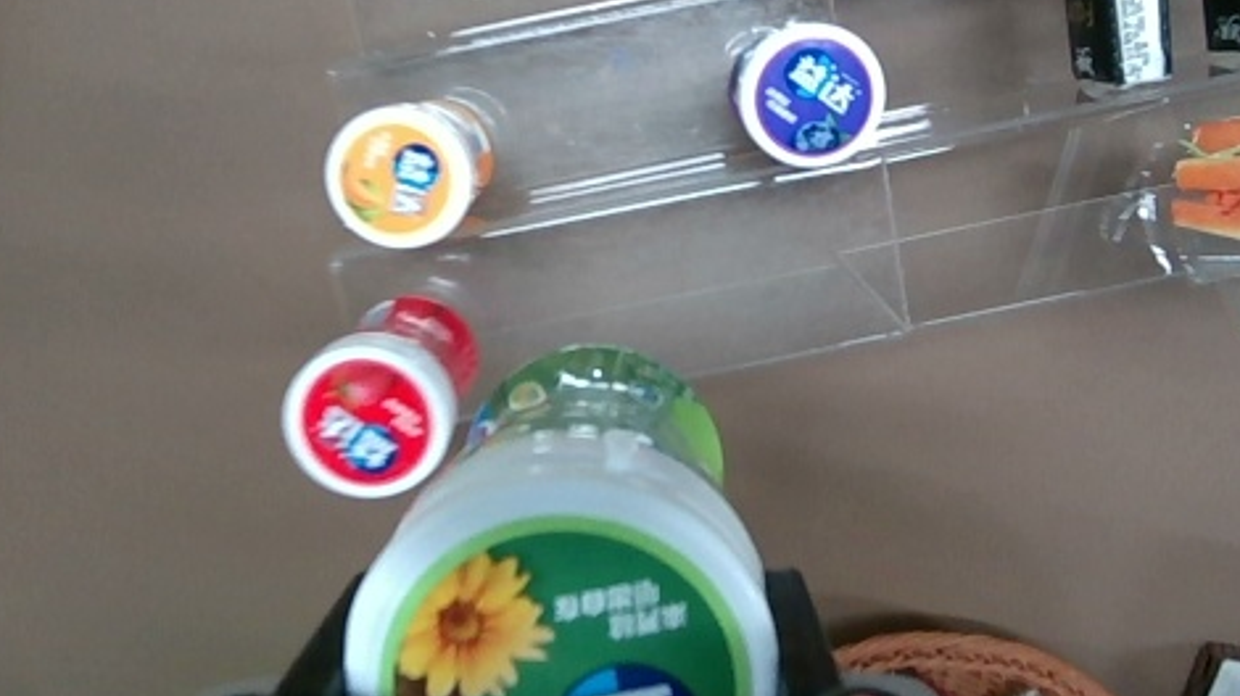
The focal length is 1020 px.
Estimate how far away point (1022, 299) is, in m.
0.574
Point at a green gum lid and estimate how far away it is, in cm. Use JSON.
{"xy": [573, 660], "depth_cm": 12.5}
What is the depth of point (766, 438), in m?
0.591
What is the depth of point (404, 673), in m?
0.124
